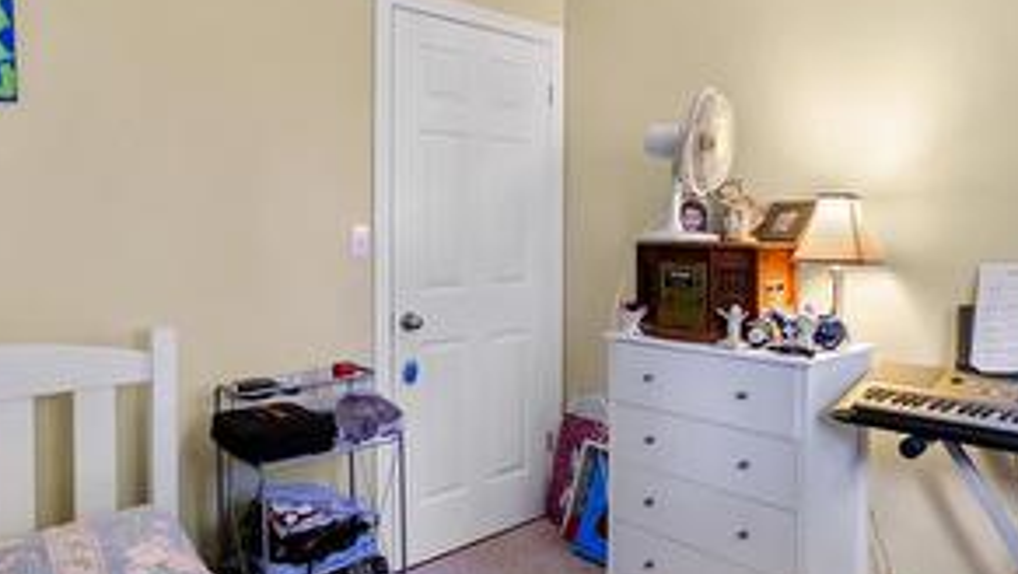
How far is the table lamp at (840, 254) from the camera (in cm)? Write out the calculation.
Edges: (838, 191), (838, 316)
True span: about 38.5 cm
Span in the image = 316 - 191 = 125 px
Focal length: about 770 px
Distance = focal length * true span / span in the image = 770 * 38.5 / 125 = 237.2 cm
